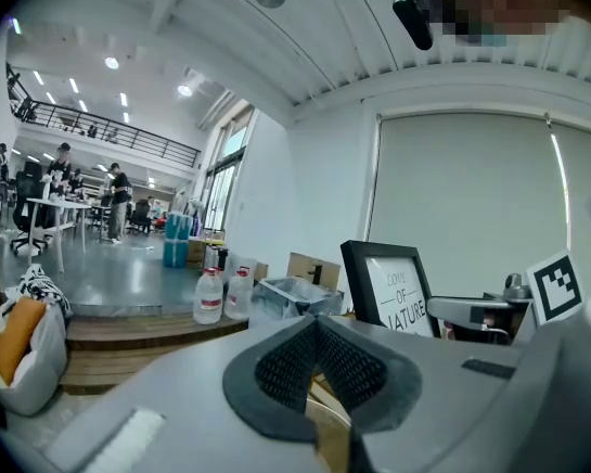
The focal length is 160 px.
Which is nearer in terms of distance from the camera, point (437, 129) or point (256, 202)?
point (437, 129)

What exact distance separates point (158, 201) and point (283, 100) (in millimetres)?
6275

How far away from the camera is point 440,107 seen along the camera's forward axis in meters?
0.867

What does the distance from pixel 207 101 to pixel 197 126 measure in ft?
4.220

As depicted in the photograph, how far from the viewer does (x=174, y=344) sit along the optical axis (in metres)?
1.071

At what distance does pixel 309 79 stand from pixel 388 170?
131.4cm

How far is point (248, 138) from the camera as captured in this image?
281.4 centimetres

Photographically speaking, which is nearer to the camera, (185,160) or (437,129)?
(437,129)

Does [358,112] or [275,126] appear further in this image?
[275,126]

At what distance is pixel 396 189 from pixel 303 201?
917mm

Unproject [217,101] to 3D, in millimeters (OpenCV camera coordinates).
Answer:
(-2417, -3987, 3820)

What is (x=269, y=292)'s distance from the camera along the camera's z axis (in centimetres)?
107.5

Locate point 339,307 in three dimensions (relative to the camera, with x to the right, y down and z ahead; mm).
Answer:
(344, 566, 1206)

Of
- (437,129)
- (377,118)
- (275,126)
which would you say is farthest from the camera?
(275,126)

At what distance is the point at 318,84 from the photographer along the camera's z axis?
54.45 inches

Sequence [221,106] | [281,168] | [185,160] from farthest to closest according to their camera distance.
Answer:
1. [185,160]
2. [221,106]
3. [281,168]

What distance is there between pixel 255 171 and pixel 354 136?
1.606 meters

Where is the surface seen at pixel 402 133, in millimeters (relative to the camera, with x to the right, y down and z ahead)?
(981, -958, 1174)

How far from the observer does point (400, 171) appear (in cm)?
119.2

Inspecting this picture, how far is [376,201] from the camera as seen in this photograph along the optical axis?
4.363 ft

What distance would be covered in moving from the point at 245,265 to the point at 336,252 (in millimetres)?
1121

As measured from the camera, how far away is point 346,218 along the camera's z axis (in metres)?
1.337

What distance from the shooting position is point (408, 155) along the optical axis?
1.146 meters
